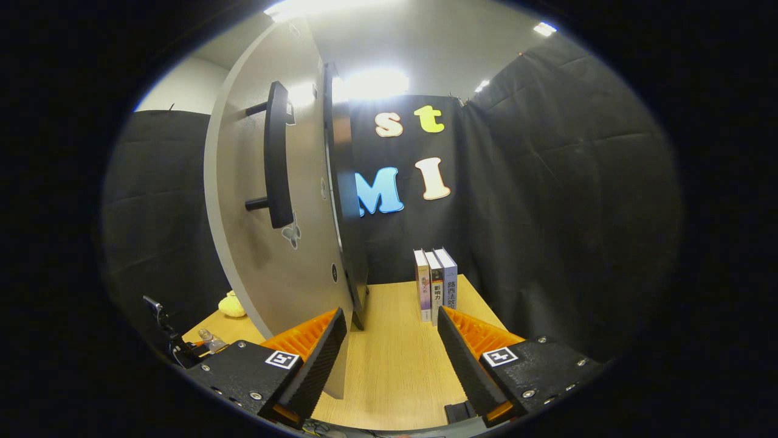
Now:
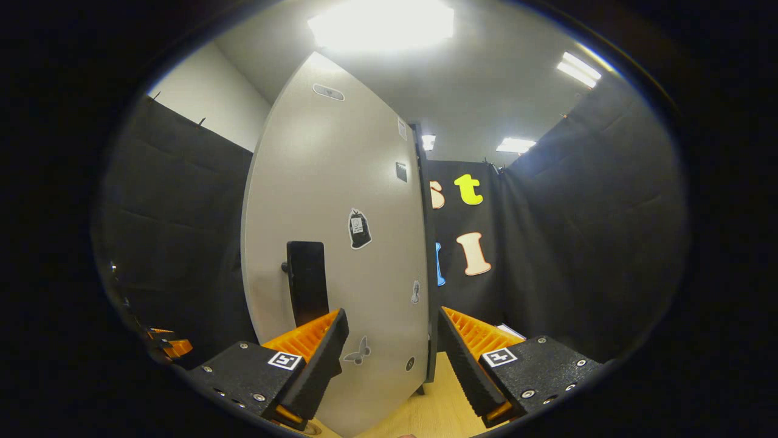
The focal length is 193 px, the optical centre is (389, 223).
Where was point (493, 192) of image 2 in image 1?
[457, 122]
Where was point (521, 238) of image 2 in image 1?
[483, 164]
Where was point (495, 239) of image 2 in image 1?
[456, 165]
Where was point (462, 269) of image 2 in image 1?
[420, 193]
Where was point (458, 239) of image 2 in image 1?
[417, 165]
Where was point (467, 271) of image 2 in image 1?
[425, 195]
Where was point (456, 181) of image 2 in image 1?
[416, 112]
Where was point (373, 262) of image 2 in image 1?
hidden
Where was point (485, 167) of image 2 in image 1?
[450, 100]
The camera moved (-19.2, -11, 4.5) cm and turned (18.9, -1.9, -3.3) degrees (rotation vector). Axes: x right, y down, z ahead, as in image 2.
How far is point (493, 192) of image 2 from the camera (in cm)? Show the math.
In image 1: (457, 122)
Lens distortion: too large to triangulate
Depth by eye: about 114.3 cm
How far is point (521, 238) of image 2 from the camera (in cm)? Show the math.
In image 1: (483, 164)
Lens distortion: too large to triangulate
Depth by eye: about 87.3 cm
